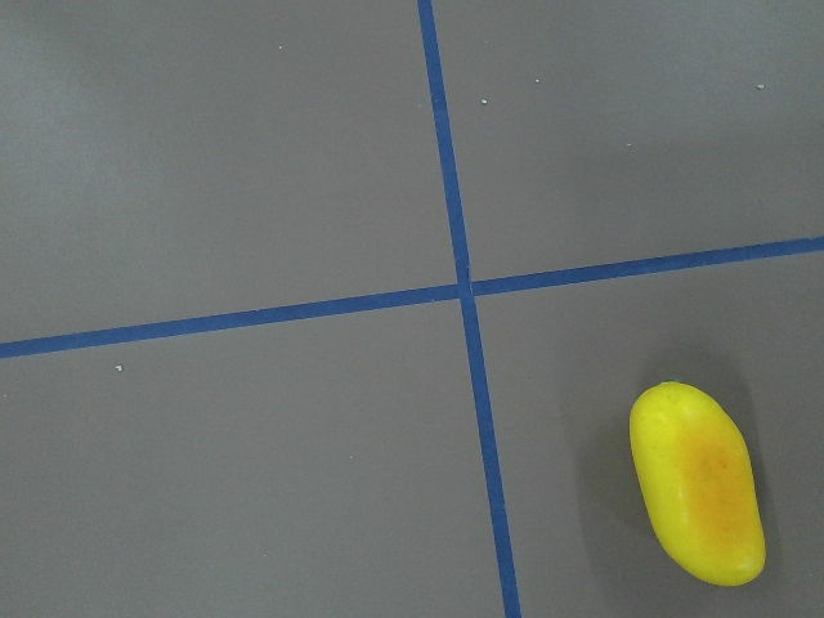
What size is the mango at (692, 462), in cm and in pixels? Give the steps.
Real span ≈ 11.5 cm
Edge pixels: (672, 381), (723, 585)
Apparent span = √((723 − 672)² + (585 − 381)²) = 210 px
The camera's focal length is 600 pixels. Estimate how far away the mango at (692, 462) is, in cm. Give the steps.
Distance from the camera = focal length × real span ÷ apparent span = 600 × 11.5 ÷ 210 = 32.9 cm
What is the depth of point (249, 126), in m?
0.40
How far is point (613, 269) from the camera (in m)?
0.39
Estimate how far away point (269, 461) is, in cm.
38.1
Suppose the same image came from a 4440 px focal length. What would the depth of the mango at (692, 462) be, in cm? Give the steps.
Distance from the camera = focal length × real span ÷ apparent span = 4440 × 11.5 ÷ 210 = 243.1 cm
